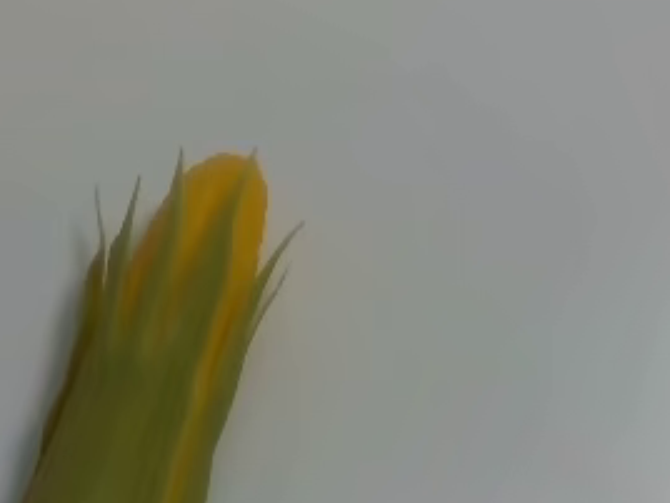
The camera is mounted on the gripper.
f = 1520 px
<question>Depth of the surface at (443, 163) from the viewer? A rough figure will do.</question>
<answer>Somewhere near 23 inches.</answer>
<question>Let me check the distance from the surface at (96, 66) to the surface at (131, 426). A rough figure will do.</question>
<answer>Best guess: 9 inches.</answer>
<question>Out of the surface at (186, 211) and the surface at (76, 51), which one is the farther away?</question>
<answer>Looks like the surface at (76, 51).</answer>
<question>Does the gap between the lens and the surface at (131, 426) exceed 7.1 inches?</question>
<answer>yes</answer>
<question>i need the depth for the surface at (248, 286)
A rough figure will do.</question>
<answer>Close to 19 inches.</answer>
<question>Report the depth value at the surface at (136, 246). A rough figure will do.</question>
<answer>21 inches.</answer>
